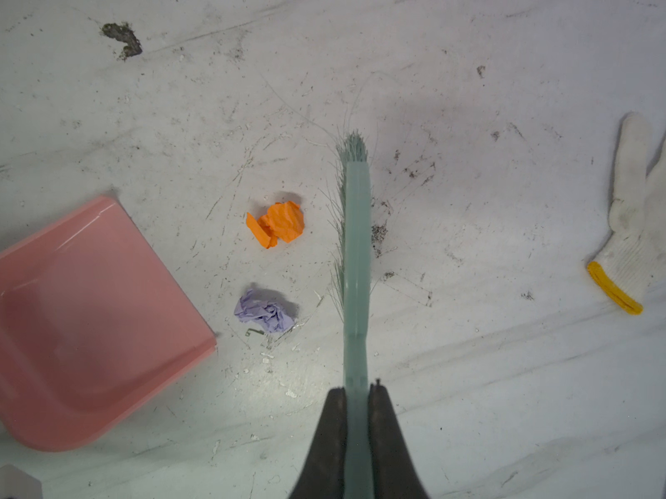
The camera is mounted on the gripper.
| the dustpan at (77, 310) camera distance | 24.7 cm. |
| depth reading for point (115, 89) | 23.7 cm. |
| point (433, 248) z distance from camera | 25.2 cm. |
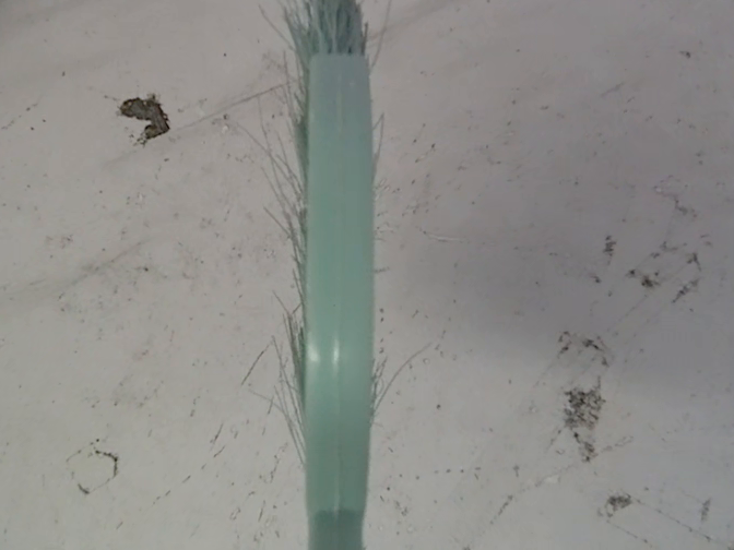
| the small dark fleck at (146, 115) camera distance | 38.4 cm. |
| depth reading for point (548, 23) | 36.7 cm. |
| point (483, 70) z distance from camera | 36.4 cm. |
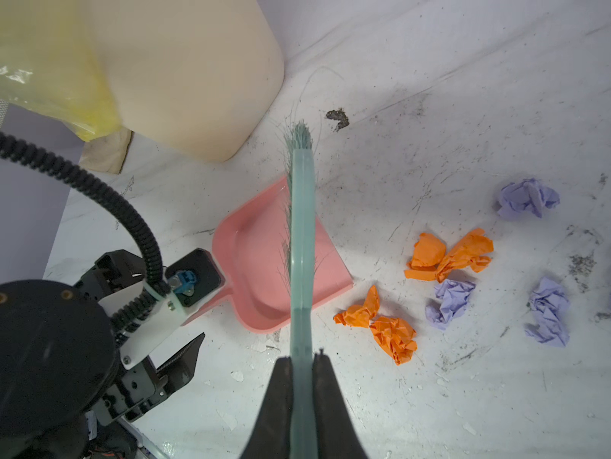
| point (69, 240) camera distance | 47.8 cm. |
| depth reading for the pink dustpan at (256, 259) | 32.1 cm. |
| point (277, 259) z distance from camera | 31.0 cm. |
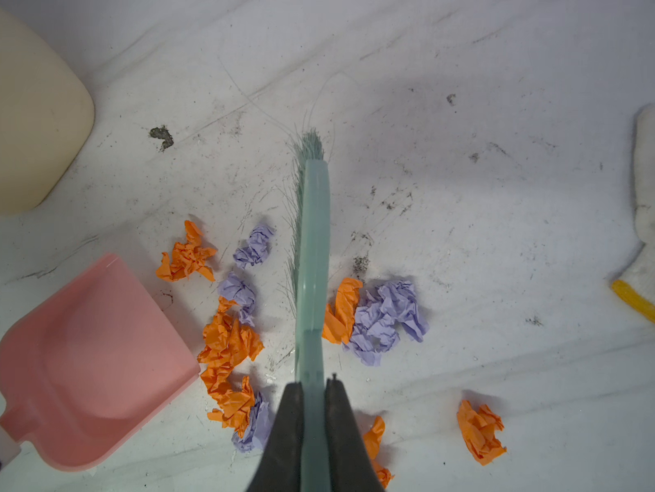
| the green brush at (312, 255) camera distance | 10.5 cm. |
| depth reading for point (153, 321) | 28.7 cm. |
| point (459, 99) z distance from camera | 26.4 cm. |
